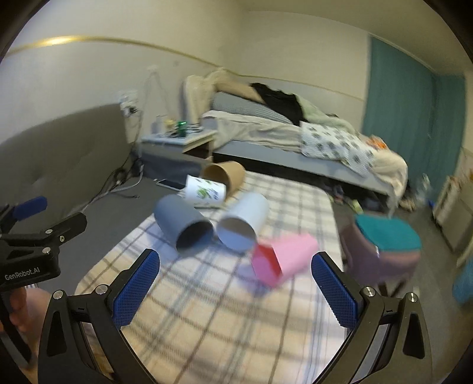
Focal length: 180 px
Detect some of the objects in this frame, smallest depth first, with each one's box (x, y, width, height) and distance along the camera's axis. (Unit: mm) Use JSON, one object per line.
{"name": "pink cup", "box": [251, 233, 68, 54], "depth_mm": 226}
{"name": "dark gray cylinder cup", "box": [154, 194, 60, 63], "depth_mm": 247}
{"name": "white paper cup", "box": [216, 193, 53, 59], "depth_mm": 308}
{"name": "white paper cup", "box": [184, 175, 42, 32], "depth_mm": 368}
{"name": "brown cardboard cylinder", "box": [200, 161, 45, 36], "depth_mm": 411}
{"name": "black smartphone", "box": [156, 179, 29, 12], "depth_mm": 891}
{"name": "green can", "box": [176, 121, 11, 16], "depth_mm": 1062}
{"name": "white bedside table", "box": [141, 130, 74, 31], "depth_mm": 1283}

